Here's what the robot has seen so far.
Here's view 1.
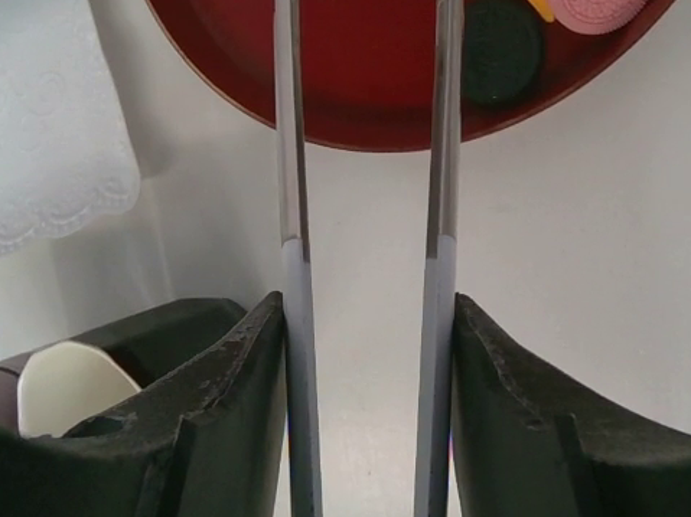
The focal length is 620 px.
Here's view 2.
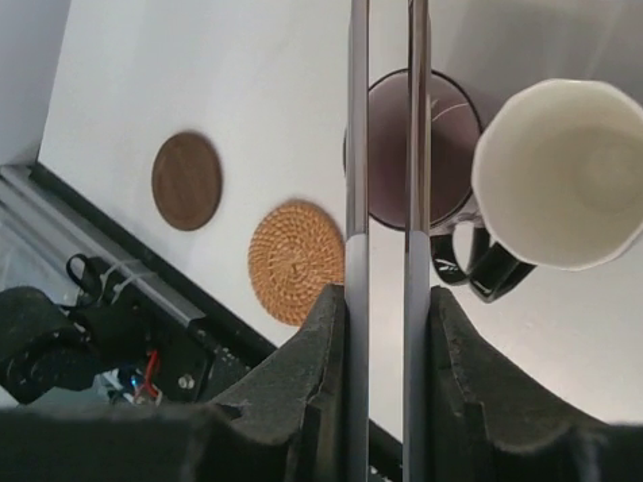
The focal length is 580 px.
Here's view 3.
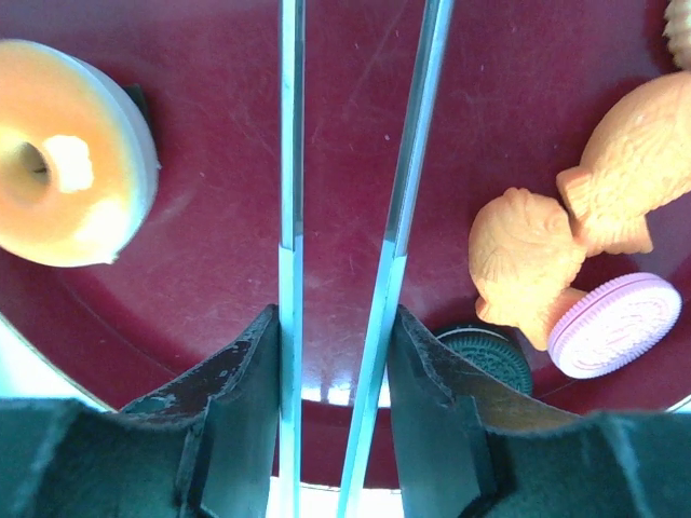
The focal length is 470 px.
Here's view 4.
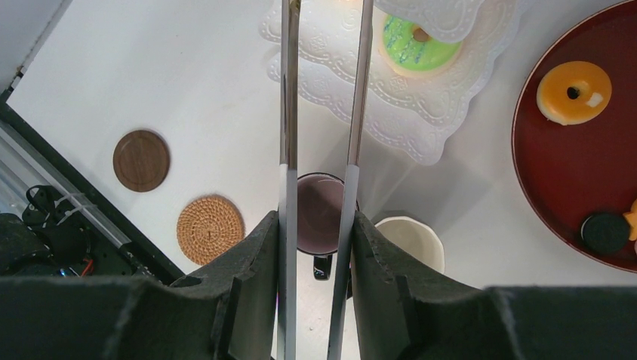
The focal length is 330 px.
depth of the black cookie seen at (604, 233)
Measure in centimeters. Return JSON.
{"estimate_cm": 36.4}
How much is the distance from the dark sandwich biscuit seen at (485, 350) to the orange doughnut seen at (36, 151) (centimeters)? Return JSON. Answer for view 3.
{"estimate_cm": 16.1}
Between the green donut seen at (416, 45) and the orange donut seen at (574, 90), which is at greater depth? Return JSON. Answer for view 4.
{"estimate": "orange donut"}
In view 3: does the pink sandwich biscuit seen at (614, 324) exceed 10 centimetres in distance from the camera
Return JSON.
{"estimate": true}
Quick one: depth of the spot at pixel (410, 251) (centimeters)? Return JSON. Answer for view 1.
{"estimate_cm": 32.0}
